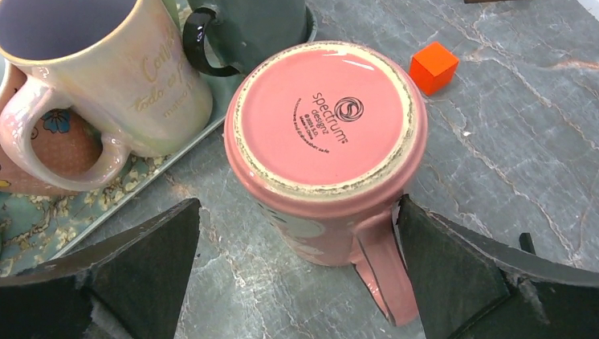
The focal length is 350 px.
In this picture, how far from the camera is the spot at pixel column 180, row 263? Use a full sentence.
The z-distance from the camera to the spot at pixel column 180, row 263 is 0.125 m.

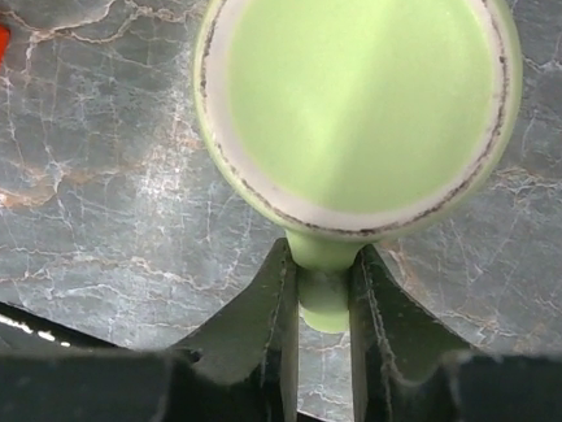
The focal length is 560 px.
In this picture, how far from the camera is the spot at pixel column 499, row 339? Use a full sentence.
The z-distance from the camera to the spot at pixel column 499, row 339 is 0.211 m.

